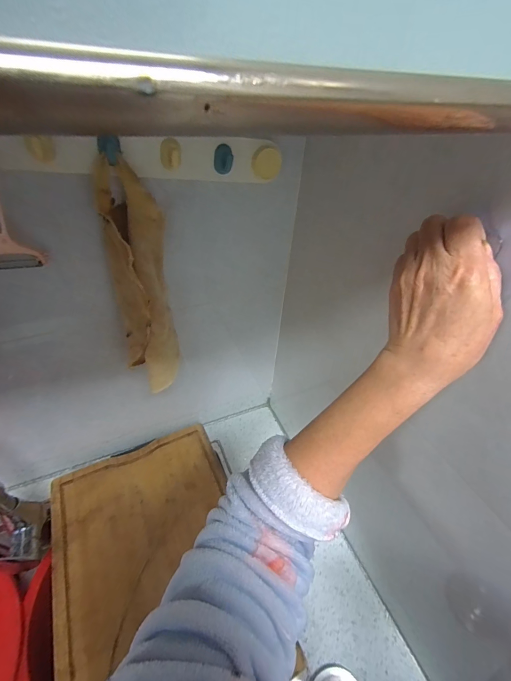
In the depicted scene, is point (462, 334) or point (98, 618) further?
point (98, 618)

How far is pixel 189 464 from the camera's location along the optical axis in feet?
2.119

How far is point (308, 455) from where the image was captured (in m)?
0.272

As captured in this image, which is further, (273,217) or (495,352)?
(273,217)

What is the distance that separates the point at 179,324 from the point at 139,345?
3.86 inches

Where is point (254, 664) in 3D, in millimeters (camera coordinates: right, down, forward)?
(-1, 212, 199)

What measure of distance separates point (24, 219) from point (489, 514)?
582mm

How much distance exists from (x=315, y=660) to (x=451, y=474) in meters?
0.383

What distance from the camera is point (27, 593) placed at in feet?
1.627

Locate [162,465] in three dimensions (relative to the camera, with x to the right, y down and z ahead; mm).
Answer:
(-195, 262, 638)

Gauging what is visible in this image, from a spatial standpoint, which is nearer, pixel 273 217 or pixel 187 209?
pixel 187 209

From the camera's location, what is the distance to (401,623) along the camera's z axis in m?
0.502

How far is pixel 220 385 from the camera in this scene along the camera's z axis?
0.692 m

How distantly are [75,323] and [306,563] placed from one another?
1.454 ft

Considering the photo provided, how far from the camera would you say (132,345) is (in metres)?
0.446

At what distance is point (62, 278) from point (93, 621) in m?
0.516

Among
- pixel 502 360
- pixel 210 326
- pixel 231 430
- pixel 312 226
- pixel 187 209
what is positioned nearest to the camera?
pixel 502 360

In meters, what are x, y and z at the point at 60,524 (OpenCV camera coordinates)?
(-0.351, 0.331, 0.548)

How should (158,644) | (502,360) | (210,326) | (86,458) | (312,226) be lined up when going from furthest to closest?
(86,458) > (210,326) > (312,226) > (502,360) > (158,644)

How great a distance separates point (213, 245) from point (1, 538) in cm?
67.7

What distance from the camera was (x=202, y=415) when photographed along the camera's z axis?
2.392ft

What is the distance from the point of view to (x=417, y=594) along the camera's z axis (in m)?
0.535

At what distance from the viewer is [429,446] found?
352 millimetres
